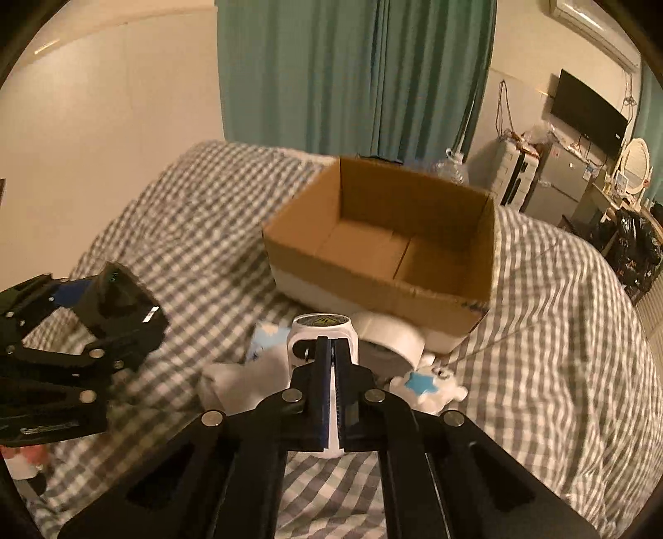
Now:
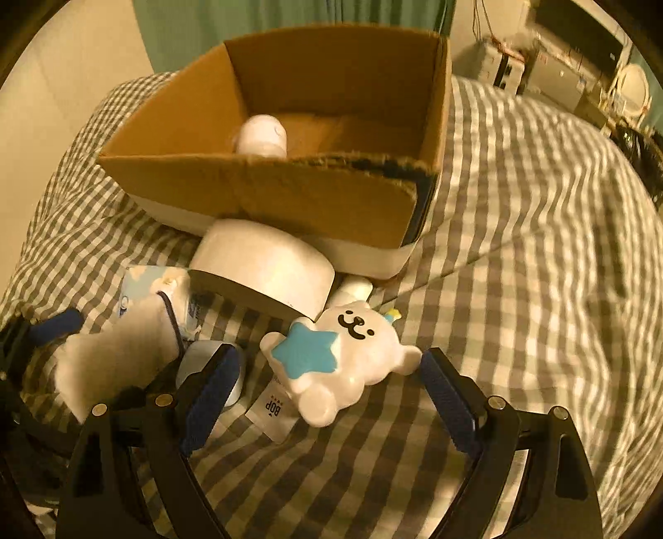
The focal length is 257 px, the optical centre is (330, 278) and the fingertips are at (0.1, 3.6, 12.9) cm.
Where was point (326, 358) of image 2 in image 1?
[431, 387]
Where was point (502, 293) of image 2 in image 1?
[507, 362]
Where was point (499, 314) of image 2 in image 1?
[505, 372]
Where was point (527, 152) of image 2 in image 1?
[530, 272]
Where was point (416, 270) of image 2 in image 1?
[459, 349]
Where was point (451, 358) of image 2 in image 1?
[481, 392]
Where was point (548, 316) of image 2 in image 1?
[533, 373]
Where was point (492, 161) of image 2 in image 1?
[506, 279]
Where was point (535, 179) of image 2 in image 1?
[532, 293]
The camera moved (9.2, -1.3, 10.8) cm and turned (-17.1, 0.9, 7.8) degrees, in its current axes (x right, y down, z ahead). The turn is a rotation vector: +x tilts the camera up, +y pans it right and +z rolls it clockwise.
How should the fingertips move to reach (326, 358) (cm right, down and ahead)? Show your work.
In image 1: (431, 387)
Lens distortion: too large to triangulate
Depth ~ 10.1 cm
Right of the camera = (x - centre x) * depth / focal length = (326 - 330) * 10.1 / 257 = -0.2 cm
Down from the camera = (y - centre y) * depth / focal length = (358 - 278) * 10.1 / 257 = 3.1 cm
From the fingertips = (right, down, depth) - fingertips = (-0.2, 3.1, 10.1) - (0.1, 3.6, 12.9) = (-0.3, -0.5, -2.8) cm
Between the fingers? maybe
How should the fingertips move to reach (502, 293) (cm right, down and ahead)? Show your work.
In image 1: (507, 362)
Lens distortion: too large to triangulate
Depth ~ 12.7 cm
Right of the camera ~ 10.2 cm
Down from the camera ~ 0.9 cm
From the fingertips = (right, down, depth) - fingertips = (10.2, 0.9, 12.7) - (0.1, 3.6, 12.9) = (10.1, -2.7, -0.2) cm
Between the fingers? no
